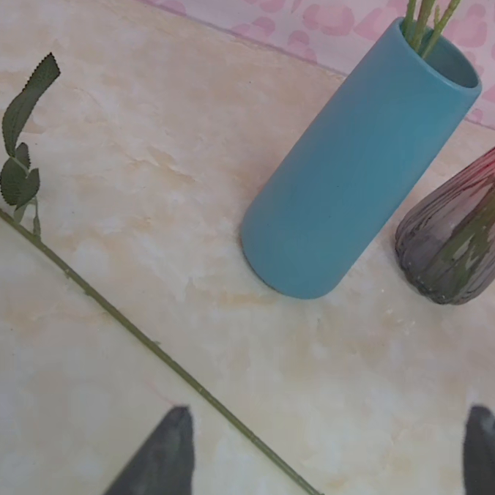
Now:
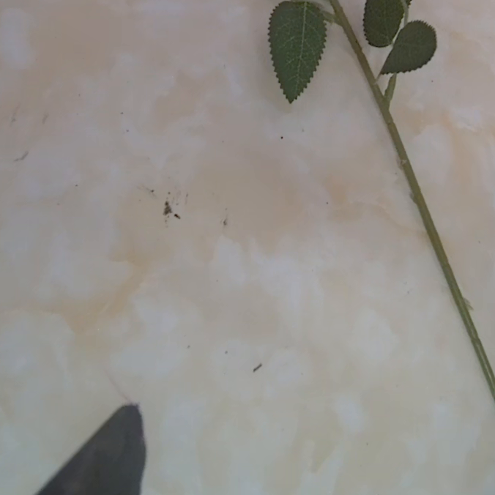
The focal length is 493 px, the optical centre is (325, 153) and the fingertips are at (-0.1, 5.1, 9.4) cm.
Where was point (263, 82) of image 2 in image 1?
out of view
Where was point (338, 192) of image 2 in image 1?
[19, 317]
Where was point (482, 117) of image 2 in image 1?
[122, 220]
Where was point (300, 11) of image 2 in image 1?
out of view
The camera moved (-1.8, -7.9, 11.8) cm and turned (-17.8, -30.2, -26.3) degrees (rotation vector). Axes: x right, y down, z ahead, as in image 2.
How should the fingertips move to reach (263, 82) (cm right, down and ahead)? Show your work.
Same point in image 1: out of view, so can't triangulate
Estimated depth ≈ 24.1 cm
Right of the camera ≈ -3.0 cm
Down from the camera ≈ -3.2 cm
Offset = (right, down, depth) − fingertips = (-3.0, -3.2, 24.1) − (-0.1, 5.1, 9.4) = (-2.9, -8.3, 14.7) cm
Would the fingertips close on that exact spot? no
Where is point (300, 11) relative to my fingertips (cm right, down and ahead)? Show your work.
Same point in image 1: out of view, so can't triangulate
Estimated depth ≈ 23.1 cm
Right of the camera ≈ -1.2 cm
Down from the camera ≈ -6.2 cm
Offset = (right, down, depth) − fingertips = (-1.2, -6.2, 23.1) − (-0.1, 5.1, 9.4) = (-1.1, -11.3, 13.7) cm
Would the fingertips close on that exact spot? no
